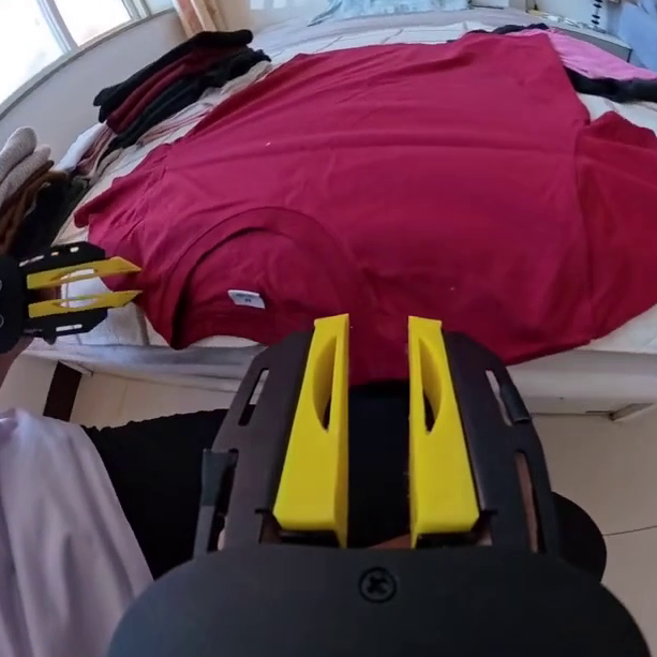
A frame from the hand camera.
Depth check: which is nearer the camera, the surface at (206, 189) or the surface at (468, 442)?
the surface at (468, 442)
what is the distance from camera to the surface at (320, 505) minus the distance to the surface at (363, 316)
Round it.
-0.15 metres
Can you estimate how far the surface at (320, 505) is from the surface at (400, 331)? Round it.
0.16 metres
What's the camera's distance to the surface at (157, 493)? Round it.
0.21 metres
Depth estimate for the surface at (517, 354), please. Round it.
0.17 metres
